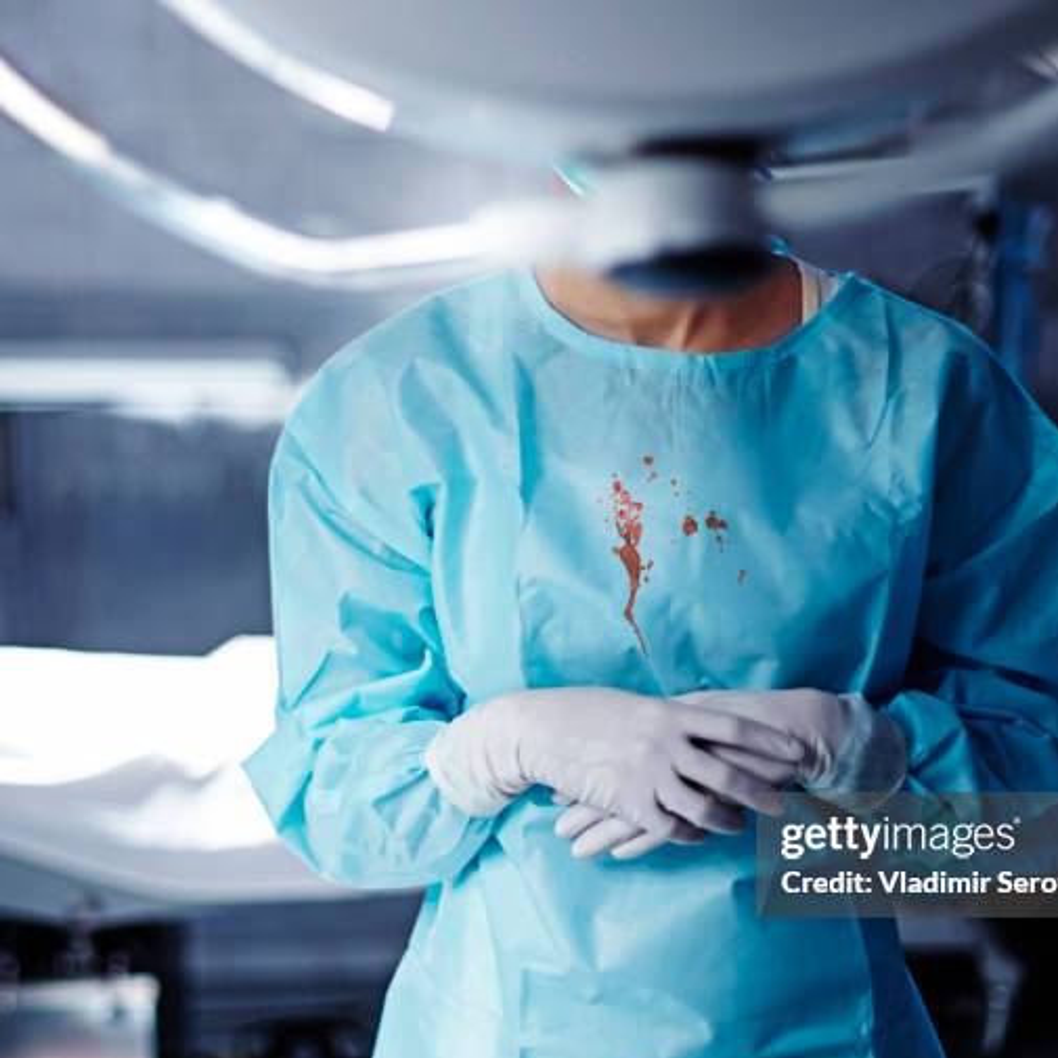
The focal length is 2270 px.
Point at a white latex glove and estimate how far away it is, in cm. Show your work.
Location: (614, 759)
Edge pixels: (430, 746), (795, 767)
Apparent span = sqrt((795 - 430)**2 + (767 - 746)**2) = 366 px
Physical span ~ 22.1 cm
Distance from the camera = focal length * physical span / apparent span = 2270 * 22.1 / 366 = 137.1 cm
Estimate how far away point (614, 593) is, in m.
1.404
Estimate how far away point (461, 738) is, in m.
1.396
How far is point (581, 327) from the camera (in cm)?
143.2
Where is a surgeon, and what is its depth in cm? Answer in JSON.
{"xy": [635, 736], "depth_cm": 136.4}
